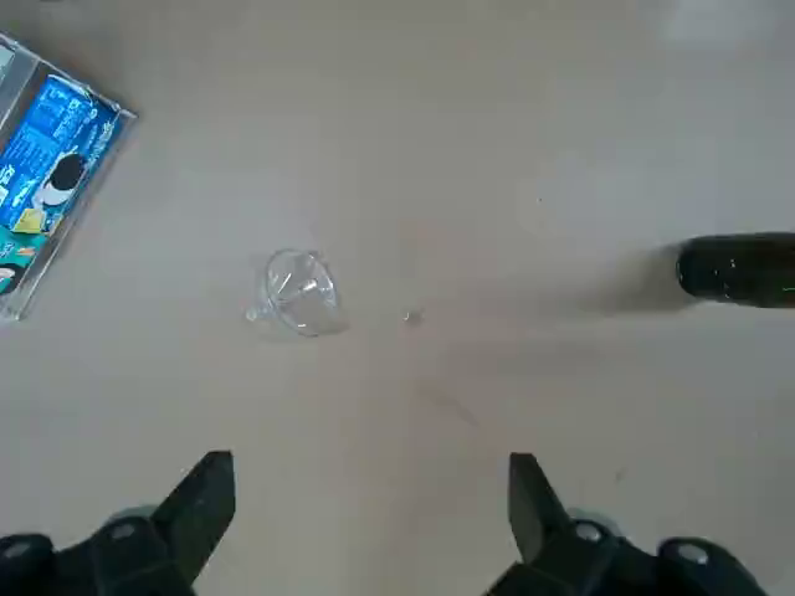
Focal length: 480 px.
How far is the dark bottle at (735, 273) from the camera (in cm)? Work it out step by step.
True span ≈ 7.9 cm
Edge pixels: (735, 235), (735, 302)
Span in pixels = 302 − 235 = 67 px
Depth = focal length × true span ÷ span in pixels = 480 × 7.9 ÷ 67 = 56.6 cm
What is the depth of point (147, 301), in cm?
62.5
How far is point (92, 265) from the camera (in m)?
0.618
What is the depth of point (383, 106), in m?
0.611
